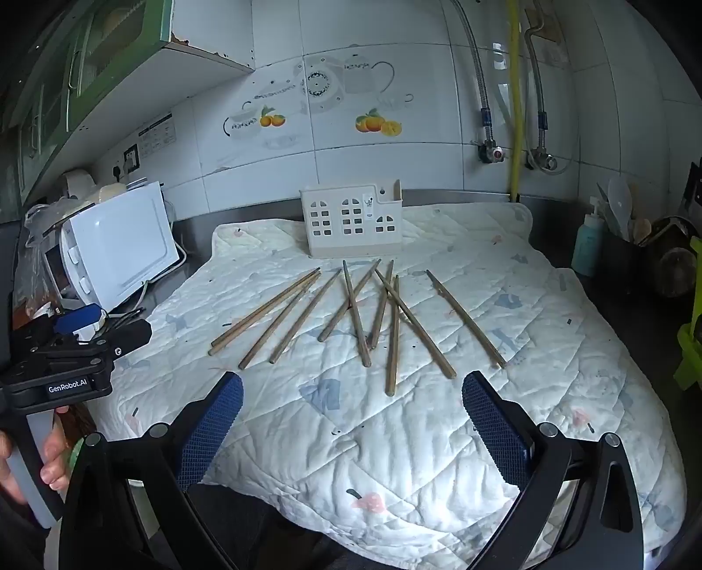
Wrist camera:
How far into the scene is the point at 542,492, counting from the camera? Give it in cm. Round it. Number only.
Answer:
4
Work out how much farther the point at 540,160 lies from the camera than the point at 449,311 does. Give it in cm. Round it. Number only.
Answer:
8
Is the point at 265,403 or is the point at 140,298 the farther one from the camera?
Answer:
point at 140,298
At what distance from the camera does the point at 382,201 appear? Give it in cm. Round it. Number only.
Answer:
48
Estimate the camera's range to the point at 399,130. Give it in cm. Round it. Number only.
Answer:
50
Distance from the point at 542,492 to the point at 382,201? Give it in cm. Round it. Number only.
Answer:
50
